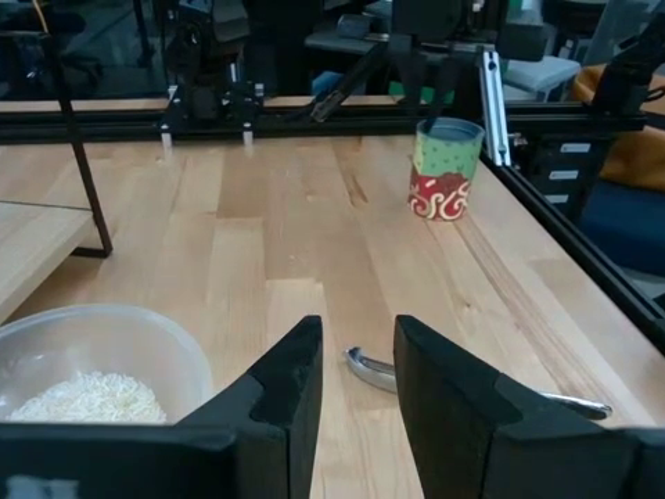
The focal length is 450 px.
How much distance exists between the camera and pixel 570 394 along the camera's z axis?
0.957 feet

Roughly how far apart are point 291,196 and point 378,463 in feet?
1.005

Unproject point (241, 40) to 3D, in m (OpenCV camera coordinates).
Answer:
(-0.111, -0.254, 0.544)

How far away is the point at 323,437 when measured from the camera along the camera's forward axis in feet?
0.847

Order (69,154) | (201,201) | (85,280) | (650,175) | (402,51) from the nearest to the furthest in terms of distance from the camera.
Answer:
(85,280)
(402,51)
(201,201)
(69,154)
(650,175)

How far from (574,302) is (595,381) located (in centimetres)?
8.0

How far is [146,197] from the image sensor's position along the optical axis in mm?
472

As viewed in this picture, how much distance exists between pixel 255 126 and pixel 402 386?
553 millimetres

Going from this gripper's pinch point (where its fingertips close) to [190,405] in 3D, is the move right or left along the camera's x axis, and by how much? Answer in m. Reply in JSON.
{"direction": "left", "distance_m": 0.081}

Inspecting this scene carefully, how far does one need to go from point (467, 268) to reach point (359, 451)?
0.202 metres

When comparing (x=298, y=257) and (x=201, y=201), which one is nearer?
(x=298, y=257)

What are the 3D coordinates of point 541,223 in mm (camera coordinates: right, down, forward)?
(217, -27, 477)

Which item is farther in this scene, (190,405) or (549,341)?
(549,341)

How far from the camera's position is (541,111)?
0.680 meters

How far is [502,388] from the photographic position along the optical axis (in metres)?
0.070

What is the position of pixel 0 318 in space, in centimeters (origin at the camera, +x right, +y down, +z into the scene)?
(-20.8, 4.3, 27.0)

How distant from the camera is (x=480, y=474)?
0.062 m

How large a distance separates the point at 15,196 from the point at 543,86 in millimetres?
1040

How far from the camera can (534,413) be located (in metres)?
0.062

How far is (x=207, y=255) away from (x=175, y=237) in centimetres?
4.4

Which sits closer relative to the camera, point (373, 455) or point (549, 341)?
point (373, 455)

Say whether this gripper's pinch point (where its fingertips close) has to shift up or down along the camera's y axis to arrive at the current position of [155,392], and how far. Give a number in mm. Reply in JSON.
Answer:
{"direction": "down", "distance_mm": 65}

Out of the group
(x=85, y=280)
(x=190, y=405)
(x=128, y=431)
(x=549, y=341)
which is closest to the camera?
(x=128, y=431)

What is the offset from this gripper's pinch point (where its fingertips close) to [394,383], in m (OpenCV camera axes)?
(0.033, 0.063, 0.172)

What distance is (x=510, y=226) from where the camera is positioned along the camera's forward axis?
0.455 m

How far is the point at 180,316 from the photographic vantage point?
33.1cm

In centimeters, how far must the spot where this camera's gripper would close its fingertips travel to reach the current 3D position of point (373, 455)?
17.1
